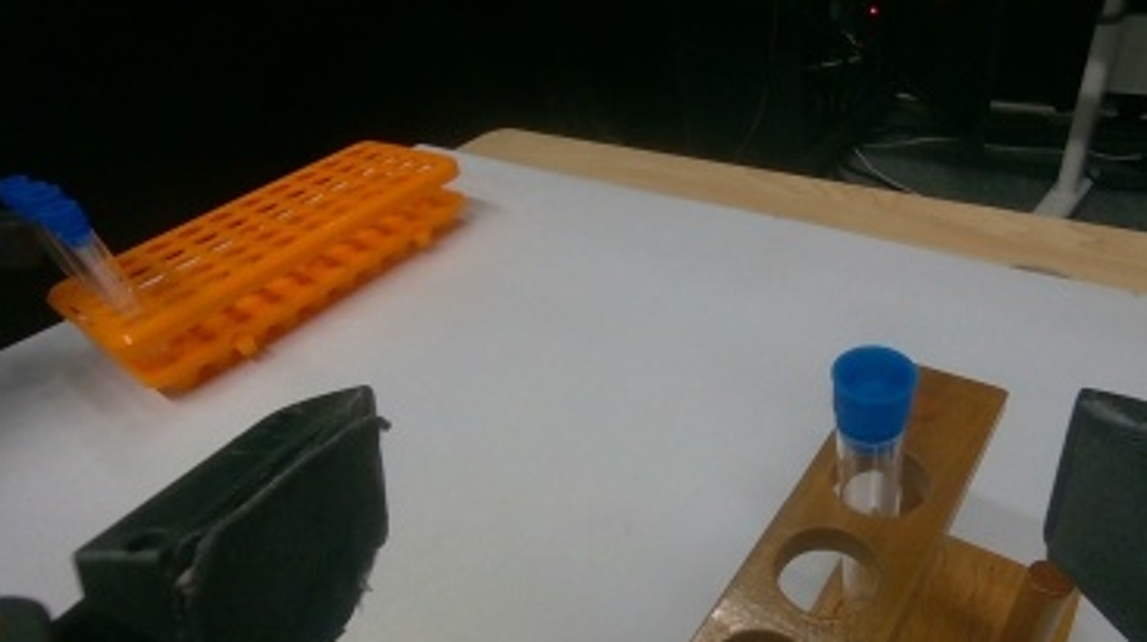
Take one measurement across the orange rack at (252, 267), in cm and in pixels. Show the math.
Actual size ≈ 22.9 cm
Edges: (102, 346), (450, 180)
Apparent size = √((450 - 102)² + (346 - 180)²) = 386 px
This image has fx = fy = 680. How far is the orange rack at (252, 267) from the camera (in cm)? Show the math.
Distance from the camera = focal length × actual size / apparent size = 680 × 22.9 / 386 = 40.3 cm
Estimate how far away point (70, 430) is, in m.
0.38
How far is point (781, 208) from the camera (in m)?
0.49
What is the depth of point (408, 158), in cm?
49.9
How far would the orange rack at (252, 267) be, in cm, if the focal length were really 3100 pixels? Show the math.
Distance from the camera = focal length × actual size / apparent size = 3100 × 22.9 / 386 = 183.9 cm
